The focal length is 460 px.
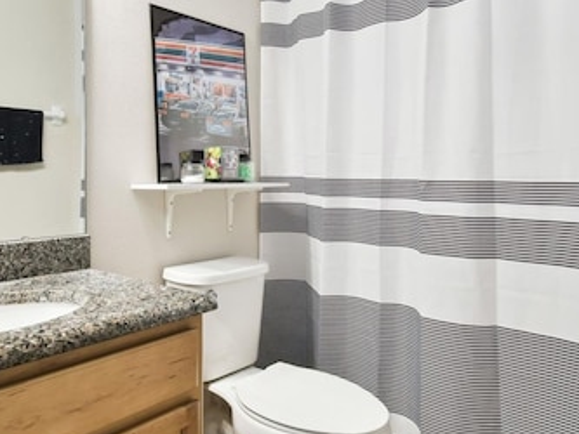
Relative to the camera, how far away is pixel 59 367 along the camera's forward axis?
0.81m

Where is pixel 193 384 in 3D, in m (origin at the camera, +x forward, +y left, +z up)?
(1.04, 0.22, -0.37)

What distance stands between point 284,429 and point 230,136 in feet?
3.50

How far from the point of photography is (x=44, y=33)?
1.24 meters

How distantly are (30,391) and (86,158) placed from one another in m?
0.77

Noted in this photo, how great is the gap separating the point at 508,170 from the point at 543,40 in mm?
392

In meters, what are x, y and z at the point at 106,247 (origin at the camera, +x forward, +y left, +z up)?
(1.42, 0.58, -0.09)

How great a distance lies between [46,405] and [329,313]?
1214 millimetres

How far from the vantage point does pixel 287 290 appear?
2.03m

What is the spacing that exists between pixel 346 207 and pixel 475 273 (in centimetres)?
51

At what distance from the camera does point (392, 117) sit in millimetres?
1687

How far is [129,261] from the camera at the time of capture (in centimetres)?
148

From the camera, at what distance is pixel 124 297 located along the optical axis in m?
1.01

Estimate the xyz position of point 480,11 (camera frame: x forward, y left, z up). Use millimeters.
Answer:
(1456, -589, 646)

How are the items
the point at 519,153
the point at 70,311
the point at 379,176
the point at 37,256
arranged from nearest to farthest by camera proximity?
the point at 70,311, the point at 37,256, the point at 519,153, the point at 379,176

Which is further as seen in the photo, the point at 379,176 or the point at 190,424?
the point at 379,176

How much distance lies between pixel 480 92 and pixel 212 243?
42.1 inches

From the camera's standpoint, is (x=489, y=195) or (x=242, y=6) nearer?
(x=489, y=195)

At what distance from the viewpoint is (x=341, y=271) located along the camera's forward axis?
1.83 meters

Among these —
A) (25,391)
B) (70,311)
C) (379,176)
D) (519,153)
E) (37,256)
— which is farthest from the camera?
(379,176)

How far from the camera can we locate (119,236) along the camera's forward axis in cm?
145

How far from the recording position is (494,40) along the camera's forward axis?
1456mm

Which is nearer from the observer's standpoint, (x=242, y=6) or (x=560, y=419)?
(x=560, y=419)
